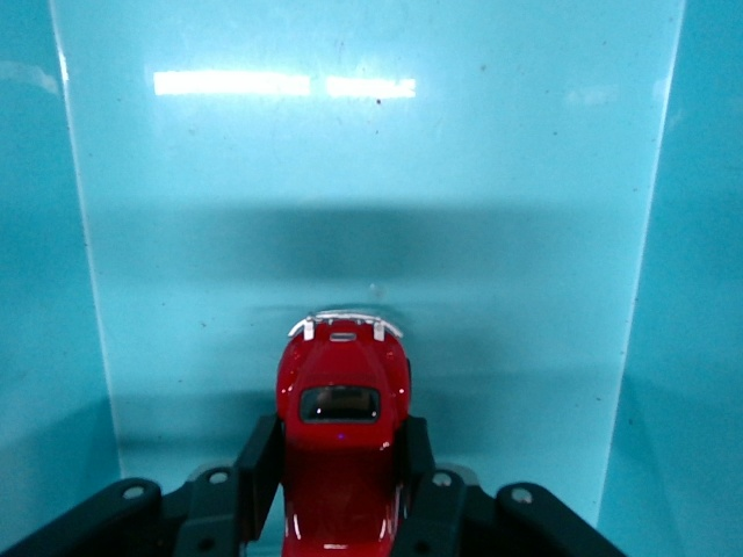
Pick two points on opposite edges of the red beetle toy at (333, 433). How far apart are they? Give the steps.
True size ≈ 3.3 cm
Edges: (285, 433), (394, 433)
Apparent size = 394 − 285 = 109 px
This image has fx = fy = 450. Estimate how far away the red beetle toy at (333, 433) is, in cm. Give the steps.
Depth = focal length × true size ÷ apparent size = 450 × 3.3 ÷ 109 = 13.6 cm
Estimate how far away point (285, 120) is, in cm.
16.0
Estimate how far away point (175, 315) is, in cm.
17.5
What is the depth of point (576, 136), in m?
0.170
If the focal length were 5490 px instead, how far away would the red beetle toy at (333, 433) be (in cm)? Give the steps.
Depth = focal length × true size ÷ apparent size = 5490 × 3.3 ÷ 109 = 166.2 cm
